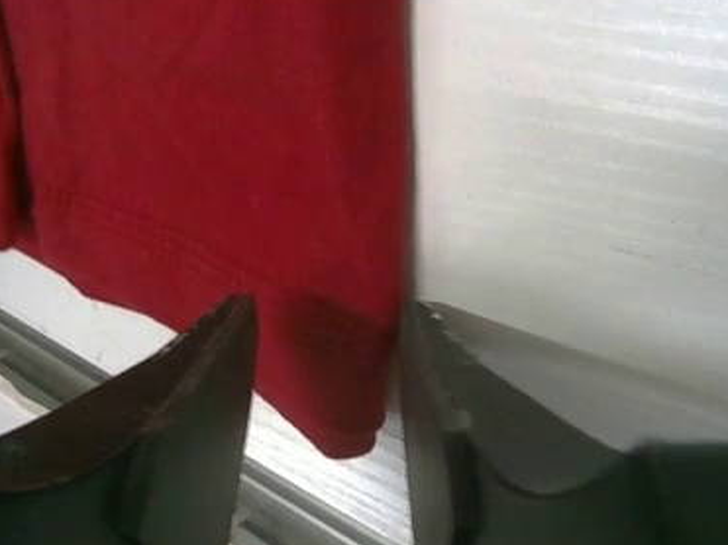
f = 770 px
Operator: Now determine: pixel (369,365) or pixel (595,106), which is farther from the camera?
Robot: pixel (369,365)
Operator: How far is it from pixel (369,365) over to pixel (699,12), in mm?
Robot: 89
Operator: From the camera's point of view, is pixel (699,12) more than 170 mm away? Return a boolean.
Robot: false
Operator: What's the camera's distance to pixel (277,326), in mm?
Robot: 169
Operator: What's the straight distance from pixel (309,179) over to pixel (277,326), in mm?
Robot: 37
